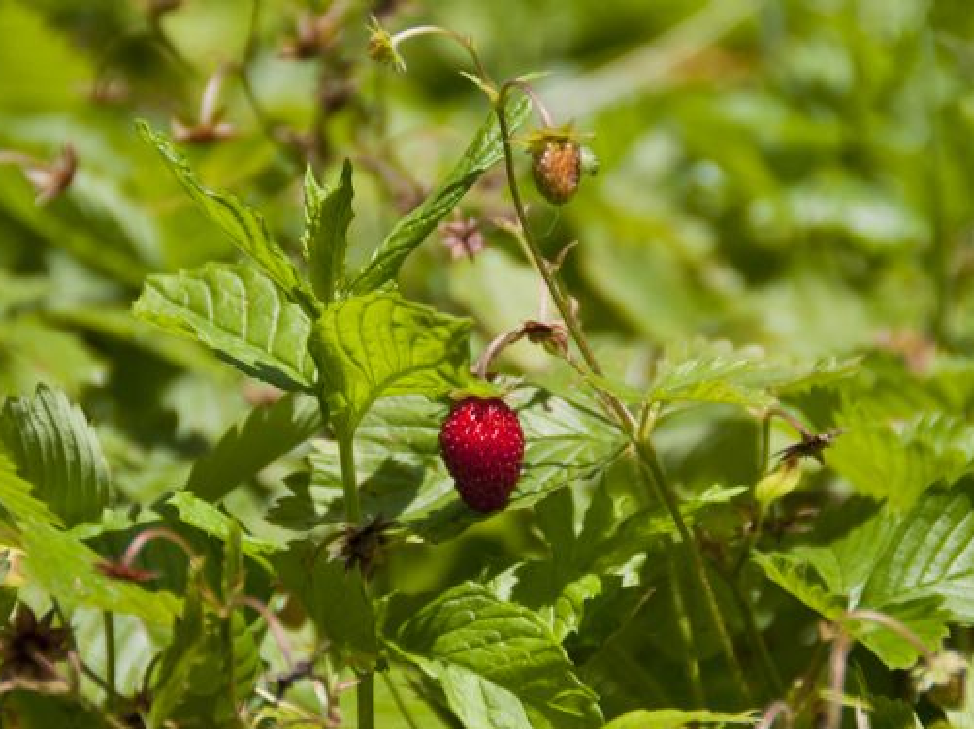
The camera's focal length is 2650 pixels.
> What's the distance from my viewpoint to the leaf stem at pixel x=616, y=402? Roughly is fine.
around 36 centimeters
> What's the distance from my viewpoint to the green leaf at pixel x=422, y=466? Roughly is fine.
around 37 centimeters
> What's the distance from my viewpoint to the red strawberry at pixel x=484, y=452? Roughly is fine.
around 34 centimeters
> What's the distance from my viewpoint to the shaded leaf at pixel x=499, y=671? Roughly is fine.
around 33 centimeters
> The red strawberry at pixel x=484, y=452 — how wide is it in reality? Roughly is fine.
around 1 centimeter
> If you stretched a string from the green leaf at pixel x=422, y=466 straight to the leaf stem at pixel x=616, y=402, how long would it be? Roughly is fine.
around 3 centimeters
